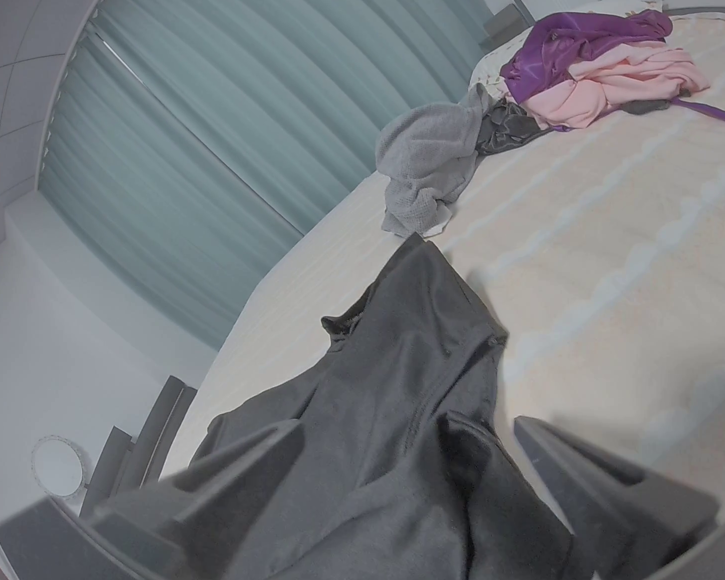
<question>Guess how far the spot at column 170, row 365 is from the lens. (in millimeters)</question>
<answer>Around 2030 mm.</answer>
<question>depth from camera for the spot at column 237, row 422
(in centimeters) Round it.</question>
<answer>Around 36 cm.</answer>
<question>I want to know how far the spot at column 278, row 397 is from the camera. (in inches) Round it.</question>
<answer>Around 12 in.</answer>
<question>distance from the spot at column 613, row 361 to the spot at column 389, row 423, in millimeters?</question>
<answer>Around 132 mm.</answer>
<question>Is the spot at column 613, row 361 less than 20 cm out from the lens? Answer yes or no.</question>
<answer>Yes.</answer>
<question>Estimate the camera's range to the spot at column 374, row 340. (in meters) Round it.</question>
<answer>Around 0.19 m.</answer>
